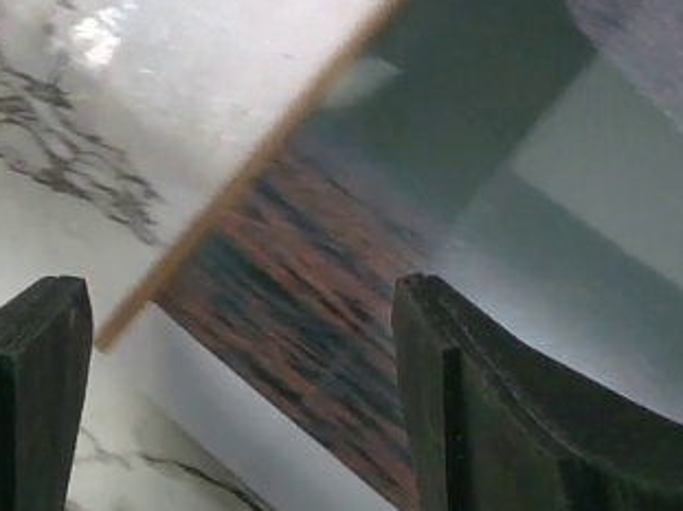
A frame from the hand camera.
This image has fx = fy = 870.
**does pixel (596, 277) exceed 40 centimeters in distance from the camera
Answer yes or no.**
no

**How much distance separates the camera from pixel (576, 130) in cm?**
18.4 centimeters

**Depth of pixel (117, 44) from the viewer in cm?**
18.4 centimeters

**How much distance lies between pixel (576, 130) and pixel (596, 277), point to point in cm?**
3.1 centimeters

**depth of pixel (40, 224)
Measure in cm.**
18.5 centimeters

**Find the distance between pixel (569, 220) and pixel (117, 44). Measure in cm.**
10.4 centimeters

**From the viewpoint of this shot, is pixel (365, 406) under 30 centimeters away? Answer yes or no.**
yes

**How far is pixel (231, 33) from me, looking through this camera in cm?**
18.5 centimeters

